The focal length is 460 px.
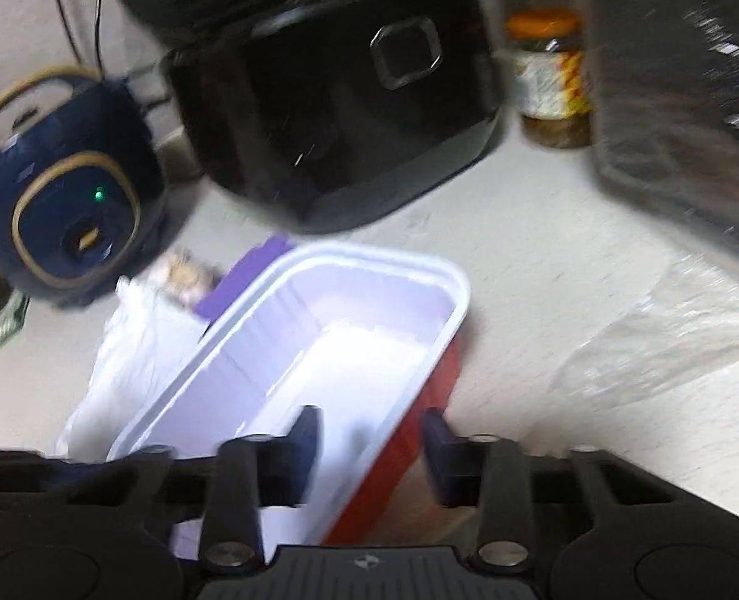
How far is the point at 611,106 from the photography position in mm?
240

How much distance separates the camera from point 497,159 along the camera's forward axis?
1.278 feet

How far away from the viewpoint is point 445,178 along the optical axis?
1.264ft

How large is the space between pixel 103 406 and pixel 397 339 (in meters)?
0.219

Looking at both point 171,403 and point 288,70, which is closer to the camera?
point 171,403

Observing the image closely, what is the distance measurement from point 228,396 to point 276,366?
32mm

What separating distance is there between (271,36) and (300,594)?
290 millimetres

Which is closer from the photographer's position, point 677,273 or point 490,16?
point 677,273

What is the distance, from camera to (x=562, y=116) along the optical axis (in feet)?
1.139

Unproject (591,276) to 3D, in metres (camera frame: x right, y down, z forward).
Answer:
(0.134, -0.015, 0.259)

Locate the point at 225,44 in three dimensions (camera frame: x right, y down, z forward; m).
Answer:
(-0.093, -0.166, 0.258)

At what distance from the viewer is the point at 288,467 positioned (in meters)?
0.098

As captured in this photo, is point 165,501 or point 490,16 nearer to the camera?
point 165,501

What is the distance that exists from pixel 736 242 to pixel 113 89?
519 mm

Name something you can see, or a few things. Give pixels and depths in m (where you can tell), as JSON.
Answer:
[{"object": "clear plastic bag", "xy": [672, 335]}, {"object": "blue cooker", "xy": [61, 197], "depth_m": 0.327}, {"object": "crumpled white bag", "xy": [136, 366], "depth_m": 0.279}, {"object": "large black bag", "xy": [735, 73]}, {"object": "orange-lidded jar", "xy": [548, 73], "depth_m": 0.328}, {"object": "black appliance", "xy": [349, 116], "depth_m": 0.294}]

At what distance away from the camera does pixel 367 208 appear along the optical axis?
0.351 m

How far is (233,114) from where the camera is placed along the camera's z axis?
0.983ft

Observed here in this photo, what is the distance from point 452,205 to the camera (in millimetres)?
355
